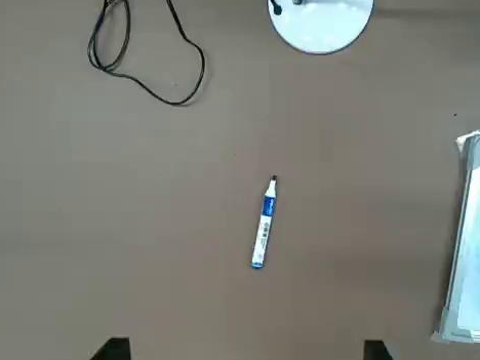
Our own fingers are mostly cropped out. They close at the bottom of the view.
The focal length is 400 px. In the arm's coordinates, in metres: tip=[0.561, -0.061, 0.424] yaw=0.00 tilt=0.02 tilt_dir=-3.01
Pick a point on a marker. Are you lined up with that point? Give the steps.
Marker: pixel (265, 223)
Going straight down, the gripper lands at: (275, 214)
Offset right in the picture ≈ -0.014 m
Offset up in the picture ≈ -0.012 m
Picture right, in the arm's axes = (cos(yaw), sin(yaw)) = (cos(0.00), sin(0.00)) = (1.000, 0.000)
Picture up, in the arm's axes = (-sin(yaw), cos(yaw)) = (0.000, 1.000)
Move = offset right × picture right + offset up × picture up = -0.014 × (1.000, 0.000) + (-0.012) × (0.000, 1.000) = (-0.014, -0.012) m
New position = tip + move = (0.561, -0.061) + (-0.014, -0.012) = (0.547, -0.073) m
Length of the move = √((-0.014)² + (-0.012)²) = 0.018 m
Lined up (within 0.02 m)? 0.018 < 0.02, so yes
